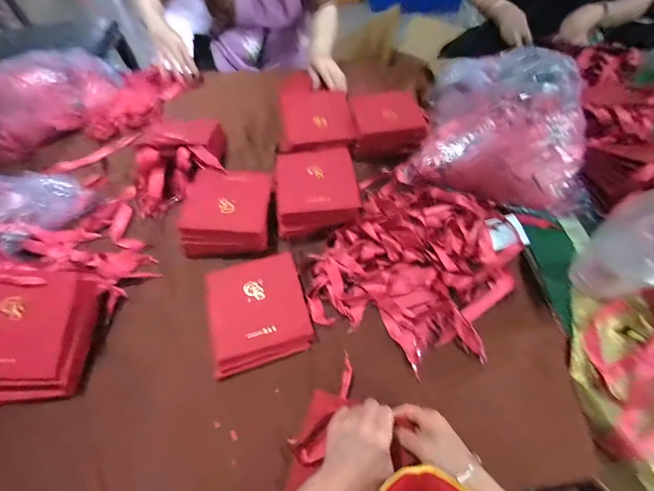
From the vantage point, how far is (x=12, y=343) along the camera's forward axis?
424 mm

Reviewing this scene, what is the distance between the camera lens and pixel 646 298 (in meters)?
0.526

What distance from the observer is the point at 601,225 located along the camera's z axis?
638 millimetres

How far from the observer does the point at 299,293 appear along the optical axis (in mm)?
494

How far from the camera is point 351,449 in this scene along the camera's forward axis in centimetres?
33.9

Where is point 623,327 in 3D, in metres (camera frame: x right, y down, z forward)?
(0.483, 0.133, 0.502)

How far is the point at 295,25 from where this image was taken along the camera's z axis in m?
1.016

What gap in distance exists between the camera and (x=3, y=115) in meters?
0.683

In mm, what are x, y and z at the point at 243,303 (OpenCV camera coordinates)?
(-128, 89, 483)

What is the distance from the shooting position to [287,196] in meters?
0.568

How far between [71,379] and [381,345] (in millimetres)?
438

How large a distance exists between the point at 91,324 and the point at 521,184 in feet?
2.543

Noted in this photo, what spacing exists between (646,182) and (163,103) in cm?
110.1

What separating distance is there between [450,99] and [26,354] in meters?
0.916

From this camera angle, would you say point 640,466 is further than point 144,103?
No

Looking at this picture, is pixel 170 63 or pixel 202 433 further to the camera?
pixel 170 63

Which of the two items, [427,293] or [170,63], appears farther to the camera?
[170,63]

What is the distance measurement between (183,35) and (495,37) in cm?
197.8

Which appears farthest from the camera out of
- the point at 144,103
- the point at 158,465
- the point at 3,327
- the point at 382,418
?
the point at 144,103

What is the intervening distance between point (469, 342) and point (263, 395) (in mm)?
352

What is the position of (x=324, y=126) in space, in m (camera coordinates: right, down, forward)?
(-0.004, -0.253, 0.665)

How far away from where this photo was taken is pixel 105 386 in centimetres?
48.7

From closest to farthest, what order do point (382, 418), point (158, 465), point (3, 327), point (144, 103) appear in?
1. point (382, 418)
2. point (3, 327)
3. point (158, 465)
4. point (144, 103)
